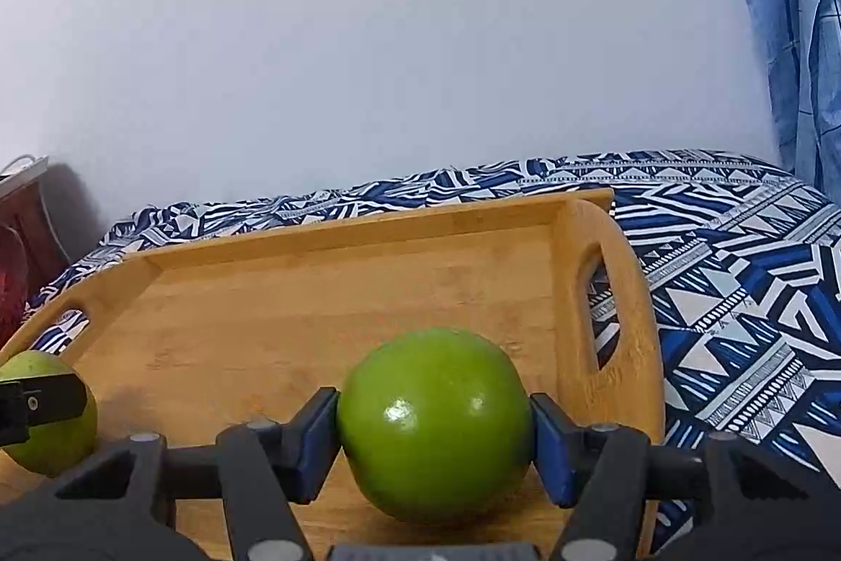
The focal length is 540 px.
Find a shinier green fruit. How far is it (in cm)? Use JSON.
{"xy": [434, 423], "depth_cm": 11.1}
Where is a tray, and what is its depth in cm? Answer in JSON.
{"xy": [207, 335], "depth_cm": 29.2}
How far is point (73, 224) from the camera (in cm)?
71.0
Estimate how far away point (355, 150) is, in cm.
60.6
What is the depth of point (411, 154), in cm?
60.1
